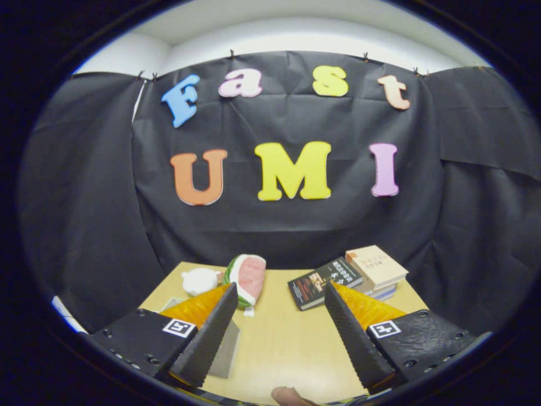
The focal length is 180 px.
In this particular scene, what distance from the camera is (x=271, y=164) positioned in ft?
2.834

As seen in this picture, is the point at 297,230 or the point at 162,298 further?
the point at 297,230

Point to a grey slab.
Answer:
(227, 352)

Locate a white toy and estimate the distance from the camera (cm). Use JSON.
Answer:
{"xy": [199, 280], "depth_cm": 61.0}

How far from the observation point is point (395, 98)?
68.8 cm

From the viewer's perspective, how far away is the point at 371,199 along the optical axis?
818 millimetres

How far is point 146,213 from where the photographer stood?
0.974 metres

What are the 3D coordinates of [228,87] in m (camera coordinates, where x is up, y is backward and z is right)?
(0.746, -0.807, -0.259)

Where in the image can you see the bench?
(283, 355)

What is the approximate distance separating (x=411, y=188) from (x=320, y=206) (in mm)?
550

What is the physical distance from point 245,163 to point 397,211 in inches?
33.70

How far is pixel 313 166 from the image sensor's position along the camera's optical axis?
2.761ft

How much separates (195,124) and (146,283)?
1.190 meters

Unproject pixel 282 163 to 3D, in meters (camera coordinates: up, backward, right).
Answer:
(0.216, -0.858, 0.053)

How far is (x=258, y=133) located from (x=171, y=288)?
96.4 cm

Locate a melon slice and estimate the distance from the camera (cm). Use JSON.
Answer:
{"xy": [248, 277], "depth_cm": 62.2}

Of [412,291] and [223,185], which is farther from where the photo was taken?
[223,185]

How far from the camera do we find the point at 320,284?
1.946ft

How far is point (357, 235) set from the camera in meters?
0.864

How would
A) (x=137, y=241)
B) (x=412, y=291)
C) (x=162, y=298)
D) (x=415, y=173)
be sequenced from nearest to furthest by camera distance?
(x=412, y=291), (x=162, y=298), (x=415, y=173), (x=137, y=241)

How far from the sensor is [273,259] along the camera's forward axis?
93.9cm
